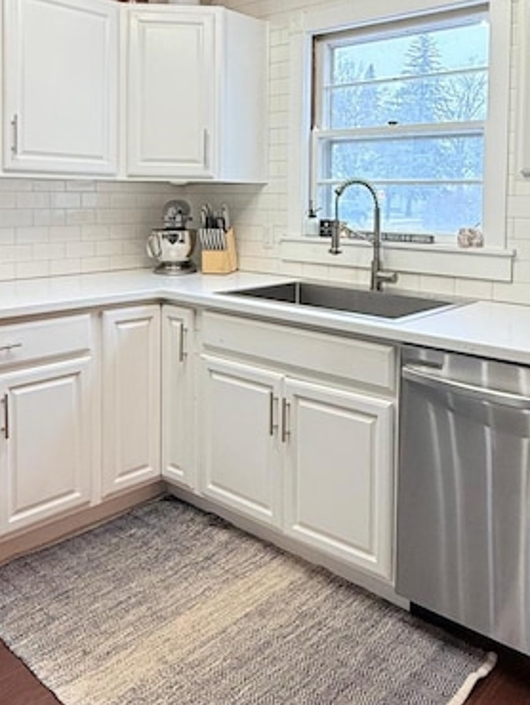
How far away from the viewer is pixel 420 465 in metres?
2.12

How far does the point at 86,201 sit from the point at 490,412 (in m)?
2.30

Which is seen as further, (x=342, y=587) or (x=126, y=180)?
(x=126, y=180)

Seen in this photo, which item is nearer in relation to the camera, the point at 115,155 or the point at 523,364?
the point at 523,364

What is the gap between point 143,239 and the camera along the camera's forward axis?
12.0 ft

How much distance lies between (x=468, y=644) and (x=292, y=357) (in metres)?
1.04

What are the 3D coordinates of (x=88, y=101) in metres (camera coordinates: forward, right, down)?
(2.88, -0.78, -1.13)

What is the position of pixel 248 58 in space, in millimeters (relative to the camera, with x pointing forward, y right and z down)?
(3143, -83, -1484)

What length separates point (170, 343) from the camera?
2907 mm

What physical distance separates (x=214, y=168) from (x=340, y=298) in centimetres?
87

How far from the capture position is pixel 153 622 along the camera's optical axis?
2352 millimetres

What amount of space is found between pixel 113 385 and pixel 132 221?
1123 mm

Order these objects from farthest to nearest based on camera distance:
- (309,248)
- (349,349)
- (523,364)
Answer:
1. (309,248)
2. (349,349)
3. (523,364)

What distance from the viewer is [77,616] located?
94.4 inches

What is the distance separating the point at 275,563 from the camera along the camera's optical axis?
269cm

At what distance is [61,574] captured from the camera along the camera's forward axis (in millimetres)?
2644

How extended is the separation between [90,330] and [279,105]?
4.85ft

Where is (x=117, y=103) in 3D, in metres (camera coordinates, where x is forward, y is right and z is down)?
(2.98, -0.68, -1.16)

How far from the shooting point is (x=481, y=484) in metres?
1.98

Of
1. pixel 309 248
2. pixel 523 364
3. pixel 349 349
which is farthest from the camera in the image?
pixel 309 248

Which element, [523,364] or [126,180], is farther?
[126,180]

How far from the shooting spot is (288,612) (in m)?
2.39

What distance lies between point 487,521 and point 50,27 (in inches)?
98.5
